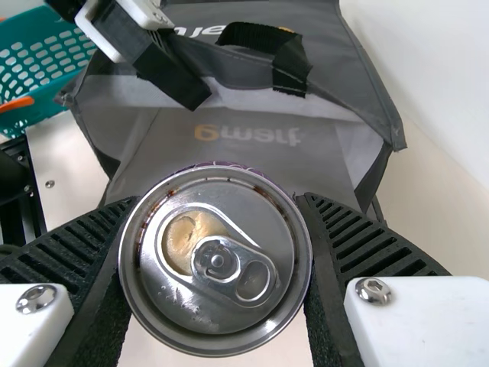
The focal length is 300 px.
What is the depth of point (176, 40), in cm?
22.7
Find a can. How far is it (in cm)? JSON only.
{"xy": [216, 252], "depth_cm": 8.5}
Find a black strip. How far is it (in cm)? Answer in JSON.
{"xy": [273, 41], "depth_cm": 28.4}
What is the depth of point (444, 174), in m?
0.455
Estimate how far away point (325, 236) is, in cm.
9.2
